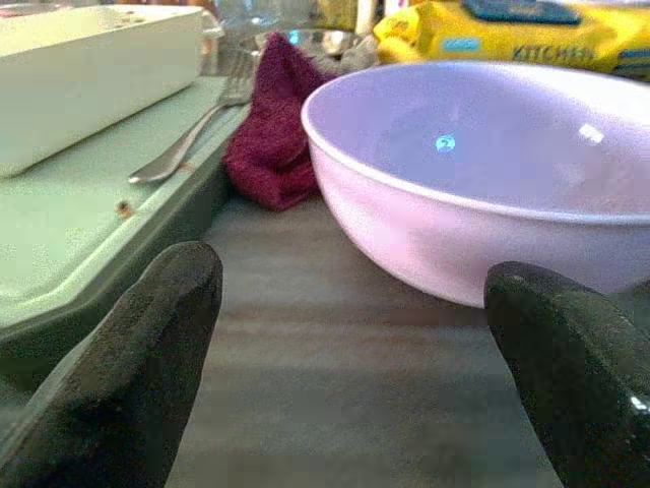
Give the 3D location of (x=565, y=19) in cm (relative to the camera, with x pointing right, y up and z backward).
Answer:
(19.9, 18.6, -33.9)

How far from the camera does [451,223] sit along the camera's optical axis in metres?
0.098

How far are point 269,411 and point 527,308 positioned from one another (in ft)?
0.260

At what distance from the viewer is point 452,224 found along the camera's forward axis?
0.323 feet

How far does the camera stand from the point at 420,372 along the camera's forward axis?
0.427 feet

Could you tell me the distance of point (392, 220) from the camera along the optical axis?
11.0cm

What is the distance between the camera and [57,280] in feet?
0.448

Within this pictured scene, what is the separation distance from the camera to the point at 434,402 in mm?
122

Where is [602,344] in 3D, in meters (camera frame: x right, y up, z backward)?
(0.042, -0.016, -0.062)

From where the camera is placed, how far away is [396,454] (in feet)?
0.361

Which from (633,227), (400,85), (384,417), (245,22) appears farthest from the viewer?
(245,22)

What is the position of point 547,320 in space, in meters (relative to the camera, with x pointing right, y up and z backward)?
(0.040, -0.014, -0.073)

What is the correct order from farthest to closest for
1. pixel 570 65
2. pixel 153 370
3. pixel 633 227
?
1. pixel 570 65
2. pixel 633 227
3. pixel 153 370

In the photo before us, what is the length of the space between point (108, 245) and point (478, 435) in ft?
0.460

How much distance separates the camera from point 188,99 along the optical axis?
0.296 metres

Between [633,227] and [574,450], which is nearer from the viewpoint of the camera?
[574,450]

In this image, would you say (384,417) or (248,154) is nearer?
(384,417)

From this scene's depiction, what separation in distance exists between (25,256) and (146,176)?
6.4 cm

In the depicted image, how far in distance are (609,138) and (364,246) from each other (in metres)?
0.124

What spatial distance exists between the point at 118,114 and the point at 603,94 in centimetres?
25.9

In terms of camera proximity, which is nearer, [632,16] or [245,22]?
[632,16]

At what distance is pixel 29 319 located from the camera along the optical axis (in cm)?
12.1
